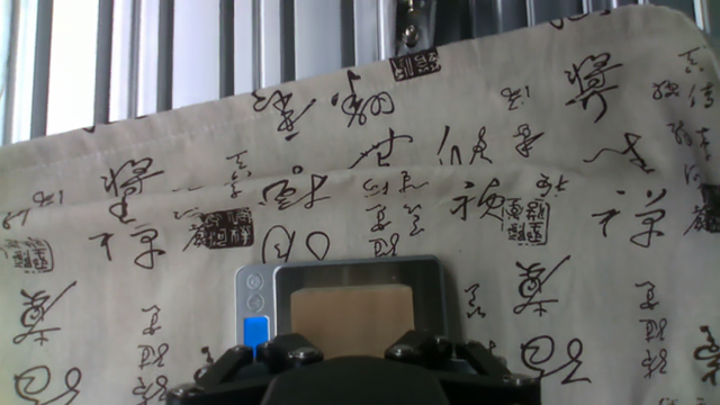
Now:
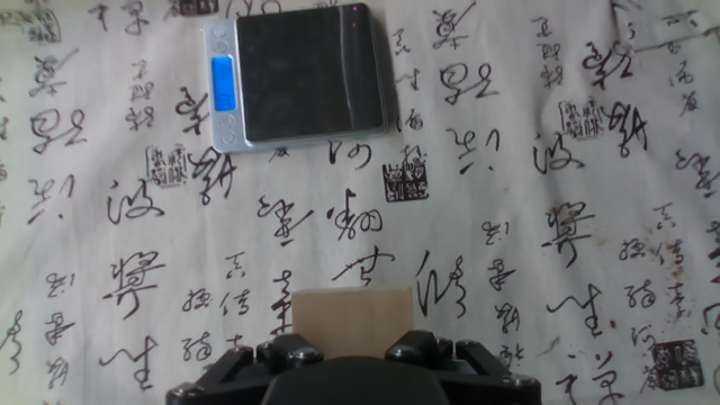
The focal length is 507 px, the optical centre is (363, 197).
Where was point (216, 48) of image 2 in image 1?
[249, 306]
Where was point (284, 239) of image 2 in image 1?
out of view
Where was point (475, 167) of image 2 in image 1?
out of view
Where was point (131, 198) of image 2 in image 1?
out of view
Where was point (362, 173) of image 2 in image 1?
out of view
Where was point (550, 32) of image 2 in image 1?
[657, 301]
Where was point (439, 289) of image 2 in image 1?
out of view
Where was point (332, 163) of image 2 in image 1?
out of view
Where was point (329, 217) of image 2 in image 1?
out of view
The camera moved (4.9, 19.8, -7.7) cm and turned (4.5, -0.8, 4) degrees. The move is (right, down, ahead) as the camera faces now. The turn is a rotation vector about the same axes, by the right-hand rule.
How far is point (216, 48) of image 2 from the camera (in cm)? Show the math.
Match in image 1: (249, 306)
Lens distortion: small
With the camera's turn undone = (249, 306) rotated by (-4.5, 0.8, -4) degrees = (264, 356)
Shift in y = 356 - 48 = 308 px
Pixels from centre = 356 - 197 = 159 px
Depth = (focal length × move down - pixels from centre × move ahead) / shift = (507 × 19.8 - 159 × (-7.7)) / 308 = (10038.6 - (-1224.3)) / 308 = 11262.9 / 308 = 36.6 cm
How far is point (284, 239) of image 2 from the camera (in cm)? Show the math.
Match in image 1: out of view, so can't triangulate
Depth ≈ 35.2 cm
